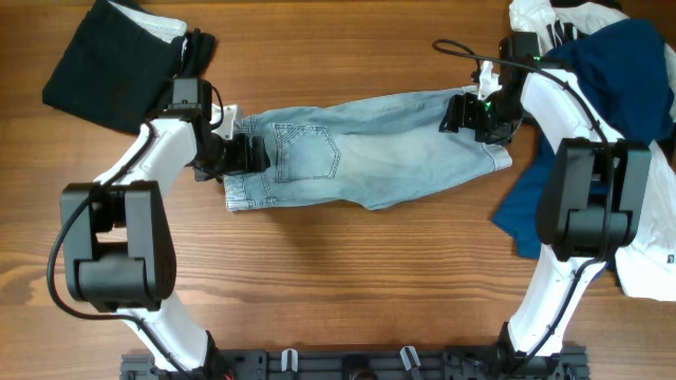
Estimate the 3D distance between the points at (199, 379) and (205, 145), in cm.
33.7
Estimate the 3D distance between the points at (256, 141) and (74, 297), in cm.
43.4
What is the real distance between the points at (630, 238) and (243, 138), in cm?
58.8
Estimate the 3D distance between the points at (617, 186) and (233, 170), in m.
0.57
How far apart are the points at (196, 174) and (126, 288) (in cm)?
39.2
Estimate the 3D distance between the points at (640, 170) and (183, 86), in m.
0.62
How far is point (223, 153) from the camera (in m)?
0.80
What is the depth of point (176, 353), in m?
0.62
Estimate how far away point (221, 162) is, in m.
0.80
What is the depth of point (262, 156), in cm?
84.2
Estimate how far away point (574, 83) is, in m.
0.64
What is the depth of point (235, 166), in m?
0.83
